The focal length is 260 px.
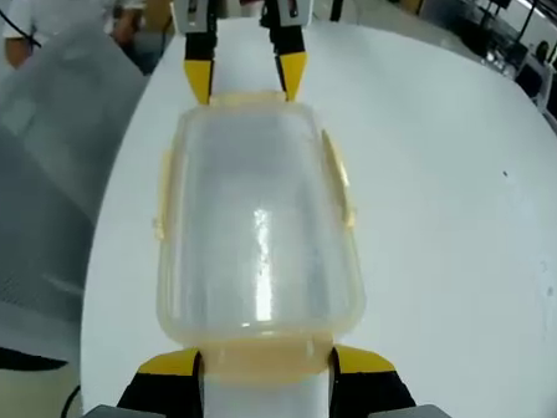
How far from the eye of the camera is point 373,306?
0.708ft

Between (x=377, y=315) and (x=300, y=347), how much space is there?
5.09 inches

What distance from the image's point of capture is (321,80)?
383 mm

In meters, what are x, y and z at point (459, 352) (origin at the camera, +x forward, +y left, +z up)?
(0.193, -0.189, -0.142)

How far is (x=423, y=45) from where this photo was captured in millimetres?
566

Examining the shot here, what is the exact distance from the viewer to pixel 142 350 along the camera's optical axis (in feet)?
0.59

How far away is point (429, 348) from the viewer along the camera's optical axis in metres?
0.20

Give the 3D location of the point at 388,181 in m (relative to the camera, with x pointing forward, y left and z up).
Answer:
(0.289, -0.129, 0.034)

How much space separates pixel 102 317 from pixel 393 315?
0.889 feet

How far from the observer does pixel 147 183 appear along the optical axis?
0.27 metres

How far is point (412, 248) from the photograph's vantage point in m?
0.25

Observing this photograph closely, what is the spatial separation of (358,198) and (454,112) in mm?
325

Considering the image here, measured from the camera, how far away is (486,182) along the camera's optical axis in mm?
312

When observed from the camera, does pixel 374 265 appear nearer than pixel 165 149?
Yes

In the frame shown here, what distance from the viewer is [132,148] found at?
0.29m

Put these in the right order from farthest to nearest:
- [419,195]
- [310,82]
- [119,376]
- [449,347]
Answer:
[310,82]
[419,195]
[449,347]
[119,376]

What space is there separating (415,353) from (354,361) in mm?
162

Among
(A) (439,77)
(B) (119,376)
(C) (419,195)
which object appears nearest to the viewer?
(B) (119,376)

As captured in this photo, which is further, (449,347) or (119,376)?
(449,347)

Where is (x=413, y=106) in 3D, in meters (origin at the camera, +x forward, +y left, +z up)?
(0.377, -0.227, 0.174)

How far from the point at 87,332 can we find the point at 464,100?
28.60 inches

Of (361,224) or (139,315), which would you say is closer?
(139,315)

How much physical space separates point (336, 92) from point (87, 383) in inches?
18.84
